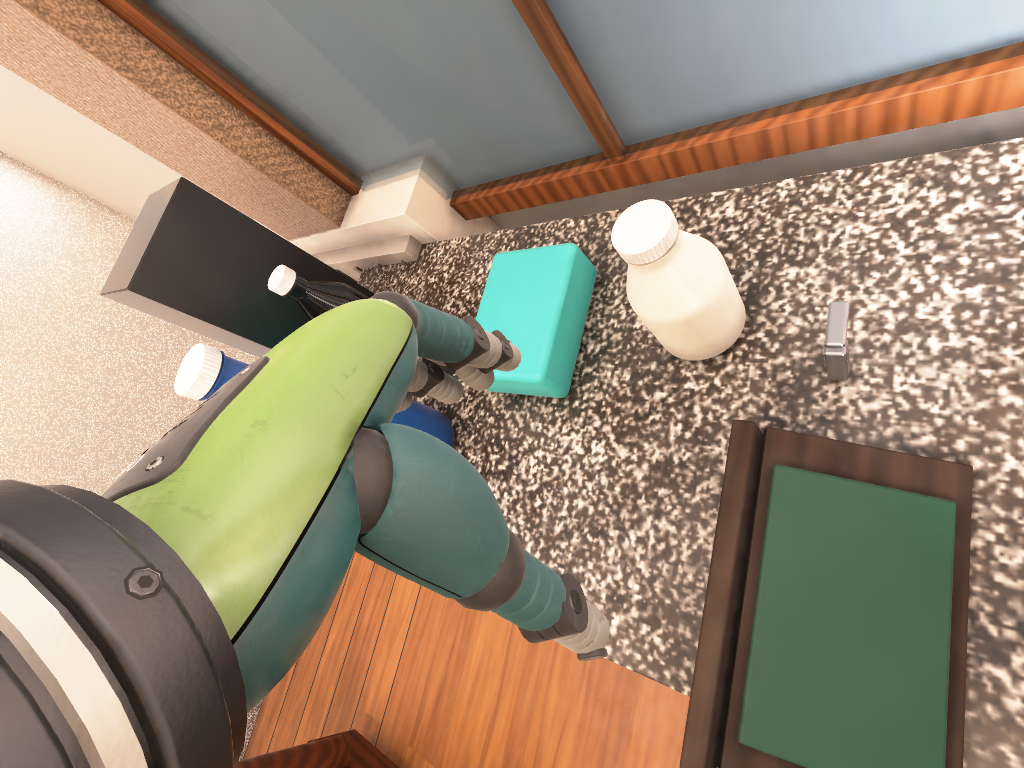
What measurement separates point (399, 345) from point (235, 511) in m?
0.058

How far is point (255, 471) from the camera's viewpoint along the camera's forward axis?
7.7 centimetres

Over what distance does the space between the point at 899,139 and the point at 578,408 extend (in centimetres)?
49.9

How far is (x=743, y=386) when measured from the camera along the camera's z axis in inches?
18.45

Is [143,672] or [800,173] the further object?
[800,173]

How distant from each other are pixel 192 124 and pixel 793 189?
2.690 ft

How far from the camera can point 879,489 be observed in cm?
35.7

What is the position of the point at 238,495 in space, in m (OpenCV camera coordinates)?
(-0.042, 0.017, 0.073)

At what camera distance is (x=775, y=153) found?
1.903 feet

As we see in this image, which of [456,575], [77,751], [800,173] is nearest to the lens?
[77,751]

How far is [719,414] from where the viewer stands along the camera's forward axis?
0.473 metres

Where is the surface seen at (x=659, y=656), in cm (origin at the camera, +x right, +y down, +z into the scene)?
(13.3, 24.5, 43.1)

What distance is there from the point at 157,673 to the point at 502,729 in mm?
1546

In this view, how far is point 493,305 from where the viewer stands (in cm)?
60.9

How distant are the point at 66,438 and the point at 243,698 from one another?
182.2cm

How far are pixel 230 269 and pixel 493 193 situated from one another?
0.417 metres

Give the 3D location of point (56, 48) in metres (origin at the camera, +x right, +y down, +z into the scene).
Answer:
(-0.595, -0.438, 0.626)

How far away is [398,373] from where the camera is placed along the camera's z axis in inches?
4.58

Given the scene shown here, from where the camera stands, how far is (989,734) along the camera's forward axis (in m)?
0.309

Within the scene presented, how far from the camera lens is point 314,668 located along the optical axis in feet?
5.852

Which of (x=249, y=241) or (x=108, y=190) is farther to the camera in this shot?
(x=108, y=190)

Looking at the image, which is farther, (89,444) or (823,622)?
(89,444)

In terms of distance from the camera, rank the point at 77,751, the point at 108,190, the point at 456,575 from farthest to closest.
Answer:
the point at 108,190 → the point at 456,575 → the point at 77,751
